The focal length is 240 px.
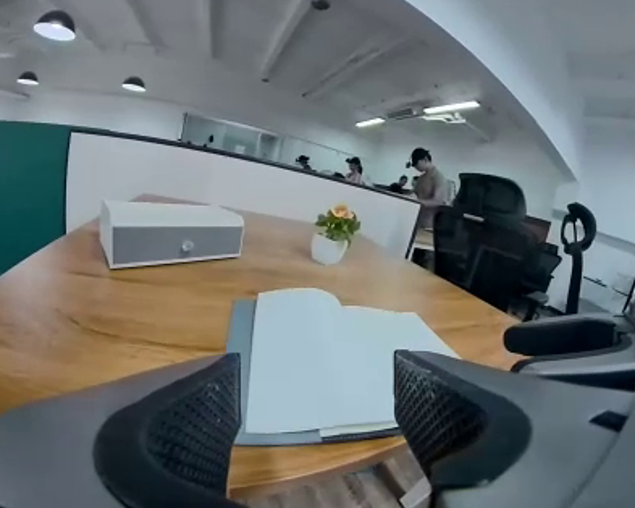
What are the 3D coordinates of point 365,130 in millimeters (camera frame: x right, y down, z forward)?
(1264, -3201, 5817)

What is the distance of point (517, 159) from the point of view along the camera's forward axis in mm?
3626

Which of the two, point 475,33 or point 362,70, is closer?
point 475,33

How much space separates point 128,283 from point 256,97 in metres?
6.110

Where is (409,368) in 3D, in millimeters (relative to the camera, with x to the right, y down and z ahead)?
(34, 43, 85)

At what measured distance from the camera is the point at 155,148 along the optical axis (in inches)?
33.15

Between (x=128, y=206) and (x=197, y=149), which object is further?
(x=197, y=149)

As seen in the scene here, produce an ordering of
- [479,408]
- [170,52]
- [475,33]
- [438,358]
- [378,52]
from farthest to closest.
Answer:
[170,52] > [378,52] > [475,33] > [438,358] > [479,408]

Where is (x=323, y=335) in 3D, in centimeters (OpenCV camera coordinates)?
(0.8, 10.2, 29.8)

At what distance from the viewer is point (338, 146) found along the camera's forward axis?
586.3 centimetres

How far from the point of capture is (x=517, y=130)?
3.601 meters

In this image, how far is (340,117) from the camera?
5.881 metres

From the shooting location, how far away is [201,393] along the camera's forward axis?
67 mm

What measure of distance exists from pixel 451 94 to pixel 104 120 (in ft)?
23.538

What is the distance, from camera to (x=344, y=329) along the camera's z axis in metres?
0.327

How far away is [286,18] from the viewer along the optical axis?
9.673 ft

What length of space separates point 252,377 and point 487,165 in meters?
5.570

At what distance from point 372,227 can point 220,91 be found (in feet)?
17.855

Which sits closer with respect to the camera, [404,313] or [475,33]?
[404,313]

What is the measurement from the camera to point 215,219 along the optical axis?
0.461m

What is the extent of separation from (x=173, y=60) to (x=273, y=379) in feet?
21.383

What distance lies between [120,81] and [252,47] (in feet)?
9.850

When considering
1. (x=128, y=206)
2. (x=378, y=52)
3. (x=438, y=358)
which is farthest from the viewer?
(x=378, y=52)
